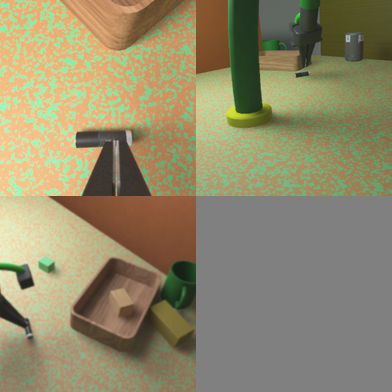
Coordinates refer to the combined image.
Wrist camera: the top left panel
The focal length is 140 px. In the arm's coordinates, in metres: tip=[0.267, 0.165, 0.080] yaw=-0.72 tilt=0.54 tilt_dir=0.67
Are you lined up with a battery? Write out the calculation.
Battery: at (101, 138)
Spot straight below the gripper: (113, 142)
Error right in the picture ≈ -0.011 m
Error up in the picture ≈ 0.005 m
Picture right, in the arm's axes = (cos(yaw), sin(yaw)) = (cos(-0.72), sin(-0.72)) = (0.752, -0.659)
Picture up, in the arm's axes = (-sin(yaw), cos(yaw)) = (0.659, 0.752)
Move = error right × picture right + error up × picture up = -0.011 × (0.752, -0.659) + 0.005 × (0.659, 0.752) = (-0.005, 0.011) m
Target = tip + move = (0.267, 0.165) + (-0.005, 0.011) = (0.262, 0.176) m
Length of the move = √((-0.005)² + 0.011²) = 0.012 m
Lined up (within 0.02 m)? 0.012 < 0.02, so yes
